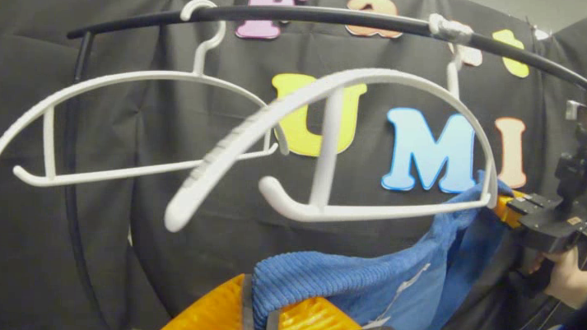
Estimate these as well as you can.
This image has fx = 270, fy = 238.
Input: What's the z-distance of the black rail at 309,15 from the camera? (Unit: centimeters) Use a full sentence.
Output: The z-distance from the camera to the black rail at 309,15 is 20.5 centimeters.
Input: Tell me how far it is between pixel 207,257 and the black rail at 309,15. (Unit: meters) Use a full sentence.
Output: The direct distance between pixel 207,257 and the black rail at 309,15 works out to 0.833 meters.
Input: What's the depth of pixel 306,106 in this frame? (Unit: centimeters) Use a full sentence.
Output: Pixel 306,106 has a depth from the camera of 88.9 centimeters.
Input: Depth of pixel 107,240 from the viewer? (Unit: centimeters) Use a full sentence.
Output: In camera coordinates, pixel 107,240 has a depth of 68.7 centimeters.
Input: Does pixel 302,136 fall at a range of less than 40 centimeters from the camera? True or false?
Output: False
